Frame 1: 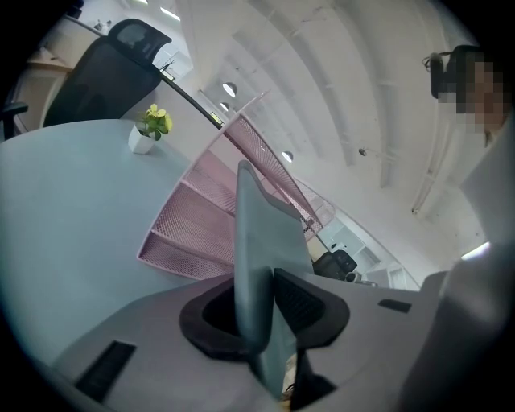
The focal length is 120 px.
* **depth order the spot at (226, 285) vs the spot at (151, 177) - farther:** the spot at (151, 177)
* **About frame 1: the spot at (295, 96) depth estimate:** 264.3cm
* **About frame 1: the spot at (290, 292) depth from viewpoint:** 7.6cm
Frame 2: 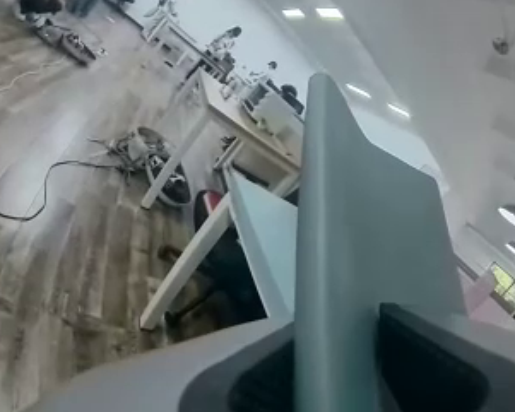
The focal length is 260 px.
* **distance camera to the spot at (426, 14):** 205.6cm
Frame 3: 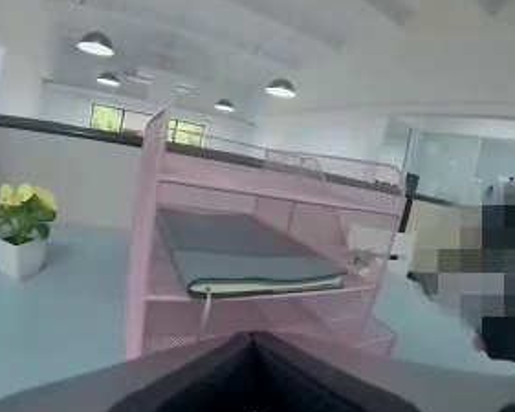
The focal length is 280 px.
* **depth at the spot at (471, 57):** 266.0cm
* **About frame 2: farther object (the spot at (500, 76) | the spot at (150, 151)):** the spot at (500, 76)
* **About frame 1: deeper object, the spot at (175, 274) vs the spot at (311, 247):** the spot at (311, 247)
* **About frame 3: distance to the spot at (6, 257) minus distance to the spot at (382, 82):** -338.6cm
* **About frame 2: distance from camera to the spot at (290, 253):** 62.0cm
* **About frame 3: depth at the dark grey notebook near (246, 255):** 23.6cm
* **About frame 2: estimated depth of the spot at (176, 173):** 191.8cm
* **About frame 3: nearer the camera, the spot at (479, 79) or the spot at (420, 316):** the spot at (420, 316)
